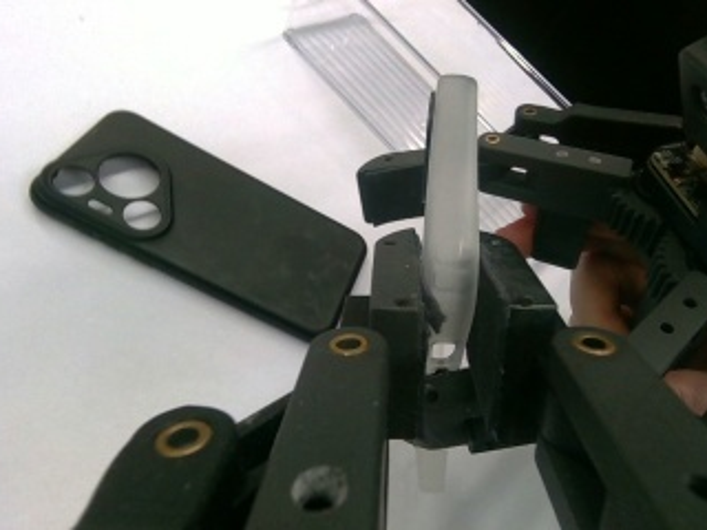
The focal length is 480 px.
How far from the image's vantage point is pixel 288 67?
1.186 feet

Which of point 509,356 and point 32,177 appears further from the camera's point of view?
point 32,177

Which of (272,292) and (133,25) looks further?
(133,25)

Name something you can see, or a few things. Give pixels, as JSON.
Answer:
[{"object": "case", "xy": [451, 221]}]

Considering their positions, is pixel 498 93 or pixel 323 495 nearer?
pixel 323 495

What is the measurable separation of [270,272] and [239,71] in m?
0.164

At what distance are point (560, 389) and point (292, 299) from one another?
0.658ft

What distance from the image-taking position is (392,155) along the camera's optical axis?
0.550ft

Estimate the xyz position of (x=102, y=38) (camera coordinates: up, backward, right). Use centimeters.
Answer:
(14.3, -31.3, -15.7)

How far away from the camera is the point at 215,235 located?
0.261 metres

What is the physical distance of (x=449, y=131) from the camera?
10.1cm

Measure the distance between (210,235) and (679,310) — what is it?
21.6 centimetres

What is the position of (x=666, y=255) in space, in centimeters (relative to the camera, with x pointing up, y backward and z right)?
(0.3, -12.9, 8.9)

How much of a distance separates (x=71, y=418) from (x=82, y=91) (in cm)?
18.7

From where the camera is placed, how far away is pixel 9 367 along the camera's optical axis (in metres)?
0.209

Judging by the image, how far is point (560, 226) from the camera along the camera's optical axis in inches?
6.80

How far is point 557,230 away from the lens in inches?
6.87

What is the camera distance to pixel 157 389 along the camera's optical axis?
0.733 ft
